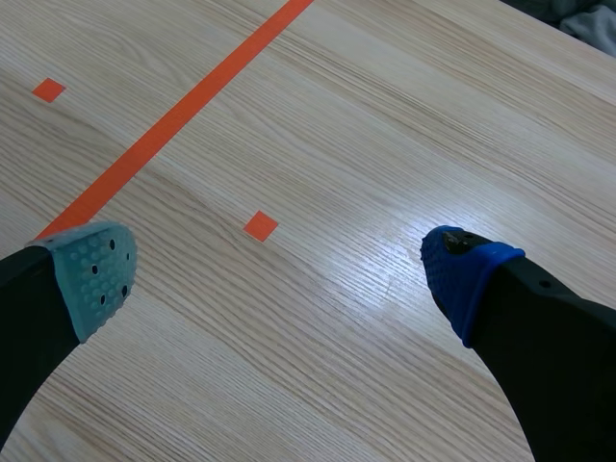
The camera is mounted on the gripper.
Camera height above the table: 27.2cm
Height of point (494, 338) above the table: 18.7cm
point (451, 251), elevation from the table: 18.3cm
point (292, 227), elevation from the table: 0.0cm
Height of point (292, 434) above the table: 0.0cm
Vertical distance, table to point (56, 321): 17.4cm
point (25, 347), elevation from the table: 18.0cm
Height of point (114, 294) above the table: 15.9cm
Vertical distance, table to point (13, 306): 18.7cm
